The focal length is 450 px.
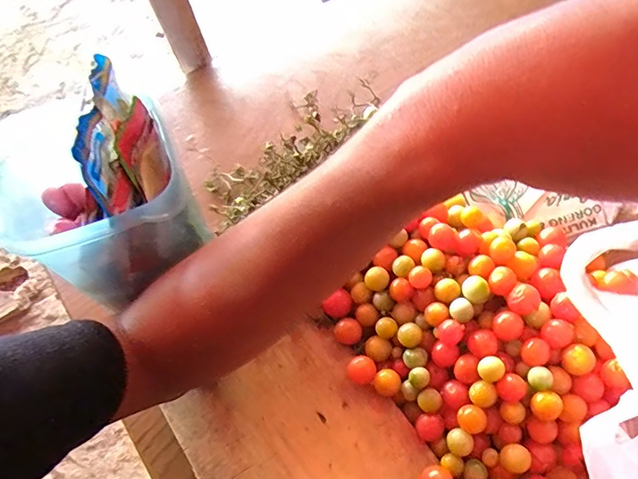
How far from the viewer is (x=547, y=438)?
0.874 ft

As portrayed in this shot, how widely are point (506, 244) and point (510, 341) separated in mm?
67

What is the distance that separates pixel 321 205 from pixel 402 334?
0.180 meters

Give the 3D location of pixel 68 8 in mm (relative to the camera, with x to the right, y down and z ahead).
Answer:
(-877, -803, 1769)

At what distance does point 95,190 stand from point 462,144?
7.08 inches

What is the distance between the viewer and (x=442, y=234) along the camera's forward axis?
324 millimetres

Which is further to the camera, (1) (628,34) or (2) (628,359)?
(2) (628,359)

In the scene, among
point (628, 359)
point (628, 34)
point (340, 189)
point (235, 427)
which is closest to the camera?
point (628, 34)

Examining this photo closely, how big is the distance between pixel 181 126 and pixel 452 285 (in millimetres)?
329

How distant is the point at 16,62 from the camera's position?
68.00 inches

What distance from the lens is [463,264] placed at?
1.037 ft

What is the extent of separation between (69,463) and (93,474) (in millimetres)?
57

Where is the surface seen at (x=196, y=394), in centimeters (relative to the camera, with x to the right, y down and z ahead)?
(-8.8, 11.3, 32.6)

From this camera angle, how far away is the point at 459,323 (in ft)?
0.957

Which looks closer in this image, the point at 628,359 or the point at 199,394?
the point at 628,359

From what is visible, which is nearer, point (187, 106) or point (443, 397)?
point (443, 397)

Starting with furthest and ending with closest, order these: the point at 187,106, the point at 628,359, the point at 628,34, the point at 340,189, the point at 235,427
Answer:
the point at 187,106 > the point at 235,427 > the point at 628,359 > the point at 340,189 > the point at 628,34

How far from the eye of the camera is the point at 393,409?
304 mm

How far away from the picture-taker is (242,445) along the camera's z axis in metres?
0.303

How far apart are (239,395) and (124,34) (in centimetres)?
187.0

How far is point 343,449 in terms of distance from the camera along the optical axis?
29.7 cm

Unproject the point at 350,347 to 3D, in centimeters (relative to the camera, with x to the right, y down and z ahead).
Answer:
(2.4, 8.2, 33.1)

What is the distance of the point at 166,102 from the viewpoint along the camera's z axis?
507mm
